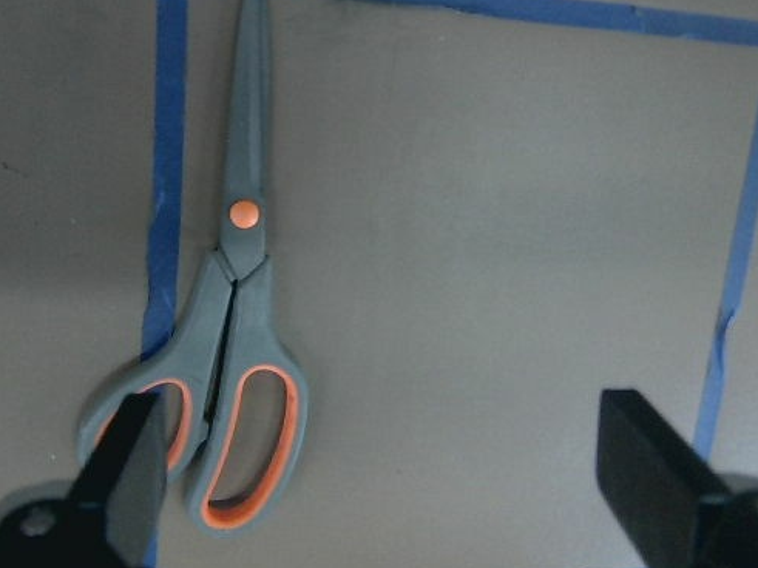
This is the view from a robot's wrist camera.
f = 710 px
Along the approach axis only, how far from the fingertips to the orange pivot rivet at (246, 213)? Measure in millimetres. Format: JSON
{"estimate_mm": 91}

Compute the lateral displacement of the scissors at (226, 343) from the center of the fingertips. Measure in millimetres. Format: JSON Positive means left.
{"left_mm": 47}

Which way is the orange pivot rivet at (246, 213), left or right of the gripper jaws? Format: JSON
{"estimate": "left"}

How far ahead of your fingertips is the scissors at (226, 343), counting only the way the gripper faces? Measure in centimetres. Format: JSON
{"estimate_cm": 9.6}

